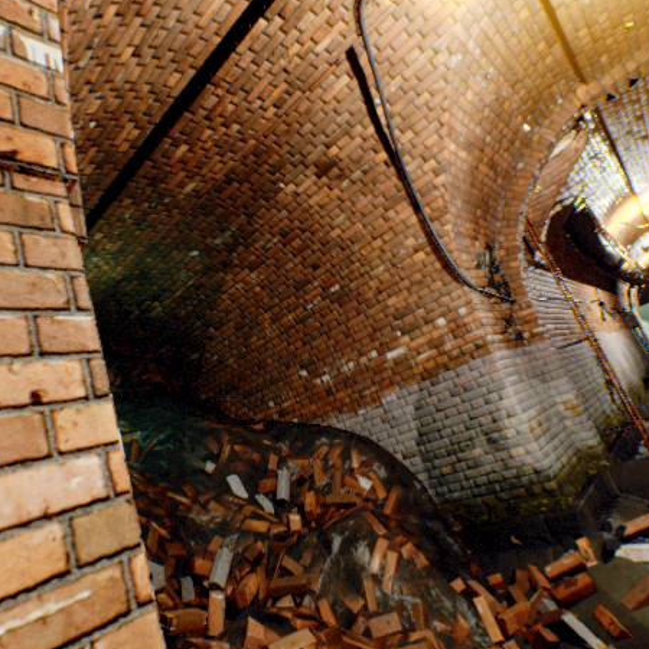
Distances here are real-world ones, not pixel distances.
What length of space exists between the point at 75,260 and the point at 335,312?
489 centimetres

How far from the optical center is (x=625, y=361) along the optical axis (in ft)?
38.8

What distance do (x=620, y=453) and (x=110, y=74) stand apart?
24.3ft

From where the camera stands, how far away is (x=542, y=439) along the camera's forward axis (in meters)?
4.85

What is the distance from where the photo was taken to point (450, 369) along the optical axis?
201 inches

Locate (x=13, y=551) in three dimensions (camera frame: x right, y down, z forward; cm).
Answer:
(-47, 34, 68)

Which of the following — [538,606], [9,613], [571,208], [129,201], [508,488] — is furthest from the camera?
[571,208]

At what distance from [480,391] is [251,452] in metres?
2.63

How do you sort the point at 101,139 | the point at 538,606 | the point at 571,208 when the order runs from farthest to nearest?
the point at 571,208 → the point at 538,606 → the point at 101,139

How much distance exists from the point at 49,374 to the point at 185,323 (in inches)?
241

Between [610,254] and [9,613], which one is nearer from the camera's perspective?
[9,613]

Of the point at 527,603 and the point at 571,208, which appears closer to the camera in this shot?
the point at 527,603

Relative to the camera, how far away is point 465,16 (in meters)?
3.70

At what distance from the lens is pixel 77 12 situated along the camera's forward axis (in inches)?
81.3

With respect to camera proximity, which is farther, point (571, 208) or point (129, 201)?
point (571, 208)

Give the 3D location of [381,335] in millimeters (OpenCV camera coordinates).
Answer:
(656, 123, 5550)

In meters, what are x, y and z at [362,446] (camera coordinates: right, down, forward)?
(0.43, 1.43, 5.52)

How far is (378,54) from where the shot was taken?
384 cm

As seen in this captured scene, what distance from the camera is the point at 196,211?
507 centimetres

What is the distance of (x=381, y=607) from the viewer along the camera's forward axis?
365 centimetres

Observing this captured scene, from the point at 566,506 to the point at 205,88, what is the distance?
4849 mm

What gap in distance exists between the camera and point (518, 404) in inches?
187

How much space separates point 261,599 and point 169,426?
2.40m
